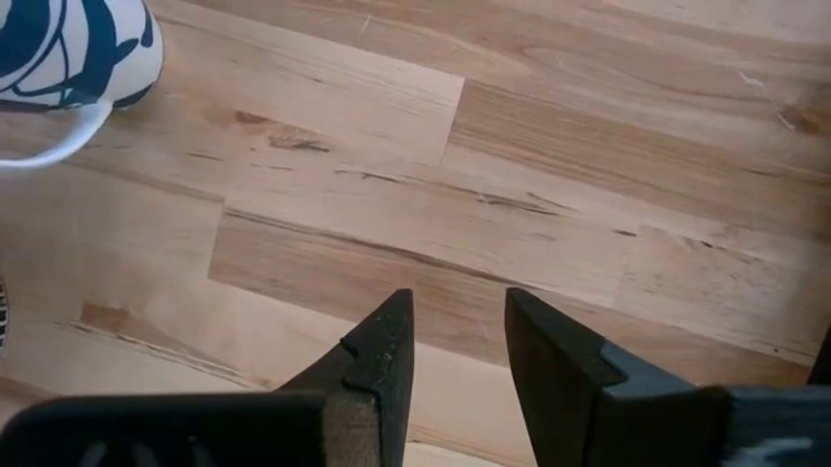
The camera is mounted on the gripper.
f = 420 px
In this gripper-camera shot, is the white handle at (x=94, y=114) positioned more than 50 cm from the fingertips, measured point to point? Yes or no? No
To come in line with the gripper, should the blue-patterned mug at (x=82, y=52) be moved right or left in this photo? right
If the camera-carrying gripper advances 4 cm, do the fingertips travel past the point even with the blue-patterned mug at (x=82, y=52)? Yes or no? No
